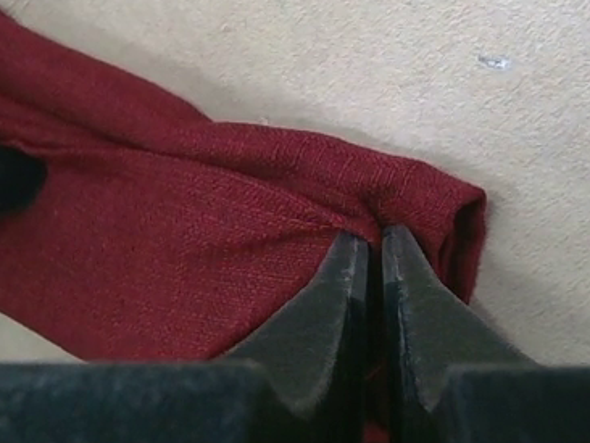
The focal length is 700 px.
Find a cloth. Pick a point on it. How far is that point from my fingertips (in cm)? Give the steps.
Where the fingertips would meet: at (376, 241), depth ≈ 15.0 cm
Cloth: at (187, 215), depth ≈ 17.2 cm
Ahead = object depth - fingertip depth = 17.2 - 15.0 = 2.2 cm
Right of the fingertips ≈ -4.7 cm
Down from the fingertips ≈ -0.4 cm
Distance = √(ahead² + right² + down²) = √(2.2² + (-4.7)² + (-0.4)²) = 5.2 cm
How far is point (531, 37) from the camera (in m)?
0.14
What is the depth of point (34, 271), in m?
0.20
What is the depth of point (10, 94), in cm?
19.9
